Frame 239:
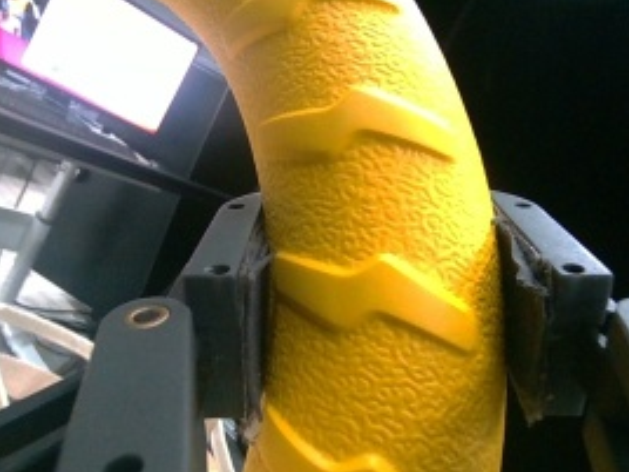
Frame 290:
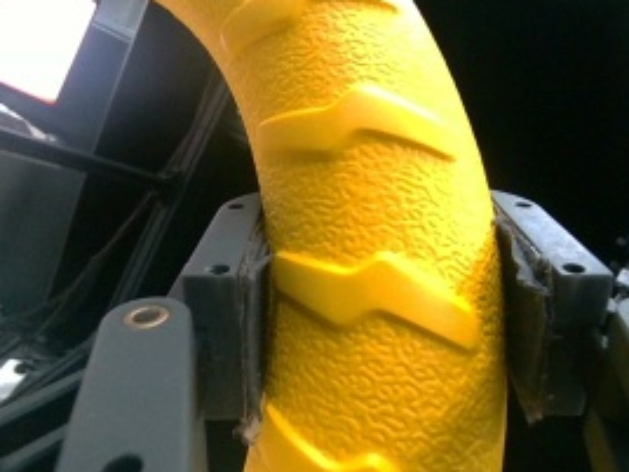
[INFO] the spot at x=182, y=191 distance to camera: 135 cm
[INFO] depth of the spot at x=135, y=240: 148 cm
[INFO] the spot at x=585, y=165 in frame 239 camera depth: 111 cm
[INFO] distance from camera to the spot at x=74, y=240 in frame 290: 158 cm
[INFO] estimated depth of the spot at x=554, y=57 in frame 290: 102 cm
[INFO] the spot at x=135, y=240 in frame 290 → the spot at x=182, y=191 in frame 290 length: 25 cm
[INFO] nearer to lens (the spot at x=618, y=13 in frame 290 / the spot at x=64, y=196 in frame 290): the spot at x=618, y=13 in frame 290
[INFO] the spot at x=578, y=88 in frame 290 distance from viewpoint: 99 cm
